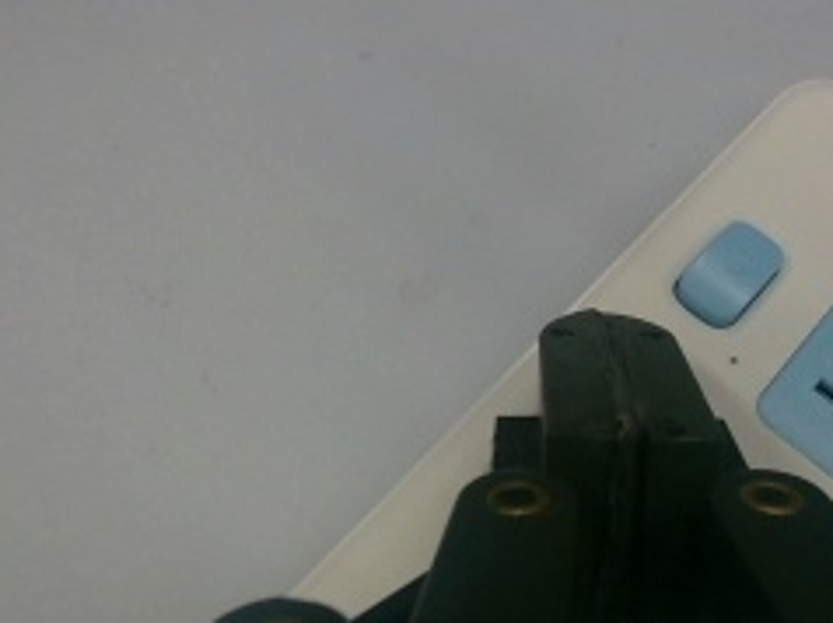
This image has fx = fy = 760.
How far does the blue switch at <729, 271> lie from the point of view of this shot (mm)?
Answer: About 120 millimetres
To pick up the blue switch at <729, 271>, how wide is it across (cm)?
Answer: About 1.2 centimetres
